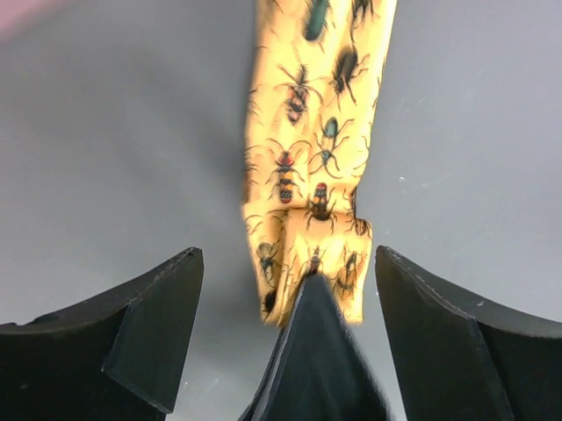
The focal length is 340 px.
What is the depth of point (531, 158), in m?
0.207
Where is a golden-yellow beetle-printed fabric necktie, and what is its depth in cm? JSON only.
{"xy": [320, 50], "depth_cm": 16.1}
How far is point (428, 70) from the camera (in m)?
0.180
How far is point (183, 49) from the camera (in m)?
0.163
